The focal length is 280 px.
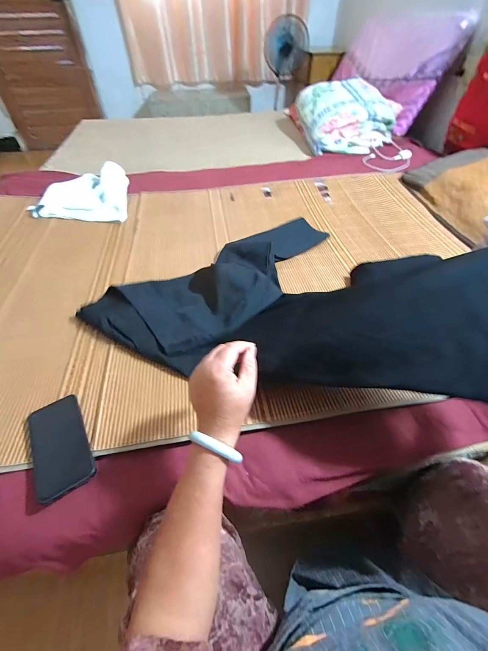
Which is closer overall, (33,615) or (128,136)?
(33,615)

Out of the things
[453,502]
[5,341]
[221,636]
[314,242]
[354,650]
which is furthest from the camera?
[314,242]

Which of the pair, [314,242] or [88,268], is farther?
[314,242]

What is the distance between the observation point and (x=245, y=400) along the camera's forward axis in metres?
0.354

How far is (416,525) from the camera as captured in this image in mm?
426

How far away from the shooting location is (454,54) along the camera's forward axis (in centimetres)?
125.1

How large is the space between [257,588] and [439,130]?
6.504 feet

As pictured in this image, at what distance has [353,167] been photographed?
1297 mm

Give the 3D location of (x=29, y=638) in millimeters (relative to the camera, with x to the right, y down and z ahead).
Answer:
(-471, 688, 611)

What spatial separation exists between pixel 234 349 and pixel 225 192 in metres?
0.907

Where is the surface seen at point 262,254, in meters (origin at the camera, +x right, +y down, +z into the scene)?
(0.052, -0.200, 0.778)

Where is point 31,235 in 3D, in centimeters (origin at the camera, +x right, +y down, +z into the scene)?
(-65.0, -27.6, 85.2)

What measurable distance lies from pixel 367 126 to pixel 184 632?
1756 mm

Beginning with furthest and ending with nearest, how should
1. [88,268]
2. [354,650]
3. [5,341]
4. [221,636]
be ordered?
[88,268]
[5,341]
[221,636]
[354,650]

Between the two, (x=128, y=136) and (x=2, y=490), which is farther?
(x=128, y=136)

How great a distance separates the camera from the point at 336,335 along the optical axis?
0.439 metres

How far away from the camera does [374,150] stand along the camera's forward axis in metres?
1.332

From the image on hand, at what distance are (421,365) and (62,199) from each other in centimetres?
115.0

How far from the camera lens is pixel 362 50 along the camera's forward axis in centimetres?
177.2

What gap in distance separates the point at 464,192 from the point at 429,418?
878mm

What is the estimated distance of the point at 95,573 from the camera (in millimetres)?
702

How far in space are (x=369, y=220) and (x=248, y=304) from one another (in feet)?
2.124

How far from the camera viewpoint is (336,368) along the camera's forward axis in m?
0.422
